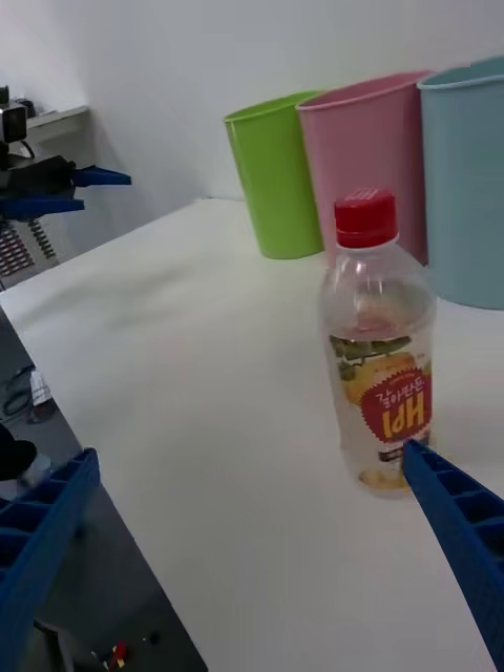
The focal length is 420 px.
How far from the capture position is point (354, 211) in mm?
200

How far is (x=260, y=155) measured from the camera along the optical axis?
1.932ft

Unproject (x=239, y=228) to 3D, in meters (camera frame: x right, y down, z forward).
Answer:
(-0.017, -0.236, 0.880)

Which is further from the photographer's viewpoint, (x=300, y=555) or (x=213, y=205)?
(x=213, y=205)

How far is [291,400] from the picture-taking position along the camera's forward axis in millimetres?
404

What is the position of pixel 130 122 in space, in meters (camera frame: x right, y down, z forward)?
(-0.368, -0.683, 1.287)

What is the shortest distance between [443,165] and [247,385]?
0.955 ft

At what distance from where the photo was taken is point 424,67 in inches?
22.11

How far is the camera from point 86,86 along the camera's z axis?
138.5cm

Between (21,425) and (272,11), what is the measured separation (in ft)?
6.035

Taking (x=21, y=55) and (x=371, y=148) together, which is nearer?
(x=371, y=148)

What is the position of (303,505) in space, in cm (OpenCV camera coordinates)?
(4.2, 12.4, 30.6)

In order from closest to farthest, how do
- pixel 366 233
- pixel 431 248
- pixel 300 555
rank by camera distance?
pixel 366 233, pixel 300 555, pixel 431 248

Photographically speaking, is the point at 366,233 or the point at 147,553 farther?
the point at 147,553

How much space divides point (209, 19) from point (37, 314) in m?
0.677

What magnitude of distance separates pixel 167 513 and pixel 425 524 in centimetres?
19.3

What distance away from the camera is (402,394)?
0.242 m

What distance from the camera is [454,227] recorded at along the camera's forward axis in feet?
1.364

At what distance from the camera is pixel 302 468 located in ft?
1.096

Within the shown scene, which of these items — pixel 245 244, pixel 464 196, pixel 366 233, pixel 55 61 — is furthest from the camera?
pixel 55 61

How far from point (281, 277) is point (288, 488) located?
37.8cm

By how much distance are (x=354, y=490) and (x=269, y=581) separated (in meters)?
0.088

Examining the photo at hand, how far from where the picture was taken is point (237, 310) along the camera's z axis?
58.2 cm
